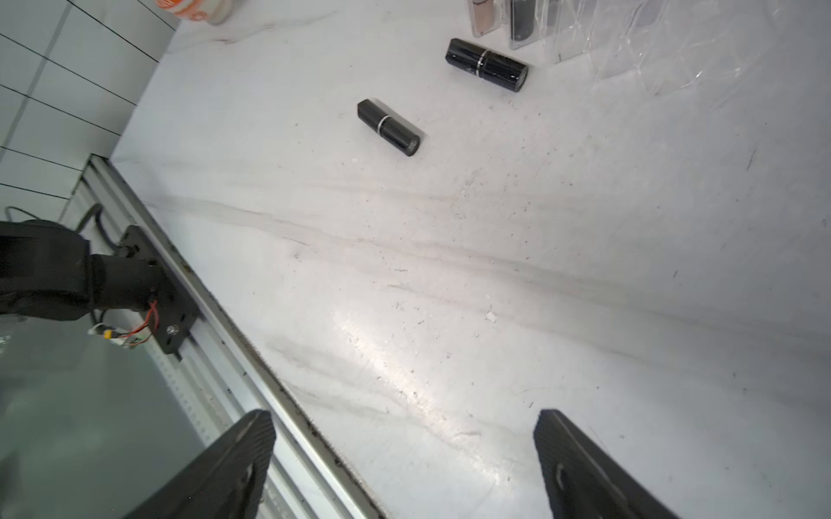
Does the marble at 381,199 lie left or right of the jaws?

left

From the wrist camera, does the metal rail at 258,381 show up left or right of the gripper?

left

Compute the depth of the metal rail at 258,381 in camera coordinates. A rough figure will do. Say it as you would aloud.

three hundred twenty-four millimetres

